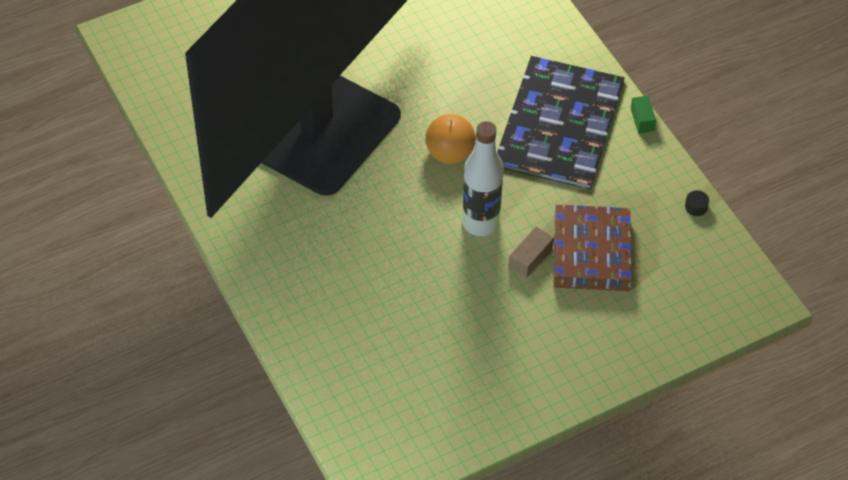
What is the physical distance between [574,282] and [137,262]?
53.17 inches

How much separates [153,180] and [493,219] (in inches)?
52.84

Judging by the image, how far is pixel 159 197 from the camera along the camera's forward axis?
4.095 meters

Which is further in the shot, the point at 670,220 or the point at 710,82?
the point at 710,82

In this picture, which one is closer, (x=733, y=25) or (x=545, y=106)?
(x=545, y=106)

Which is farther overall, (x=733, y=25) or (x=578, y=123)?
(x=733, y=25)

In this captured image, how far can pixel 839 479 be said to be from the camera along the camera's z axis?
371.5 cm

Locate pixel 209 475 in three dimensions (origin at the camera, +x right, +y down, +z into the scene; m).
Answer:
(-0.417, 0.457, 3.704)

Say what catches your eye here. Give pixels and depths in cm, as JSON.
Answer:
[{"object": "bottle", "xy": [483, 184], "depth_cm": 289.3}, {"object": "block", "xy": [643, 114], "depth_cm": 311.1}]

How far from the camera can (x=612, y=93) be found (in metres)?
3.160

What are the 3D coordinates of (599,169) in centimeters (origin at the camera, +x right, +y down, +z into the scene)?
(28.4, -11.4, 308.2)

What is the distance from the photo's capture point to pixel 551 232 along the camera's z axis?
300.8 centimetres

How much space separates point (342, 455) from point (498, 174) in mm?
488

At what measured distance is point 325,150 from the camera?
3086 millimetres

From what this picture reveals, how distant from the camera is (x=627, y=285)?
9.615ft

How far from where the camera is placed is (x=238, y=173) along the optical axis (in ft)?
9.469

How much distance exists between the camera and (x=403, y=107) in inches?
124.13

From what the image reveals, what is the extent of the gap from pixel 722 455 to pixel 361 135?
111.0 cm
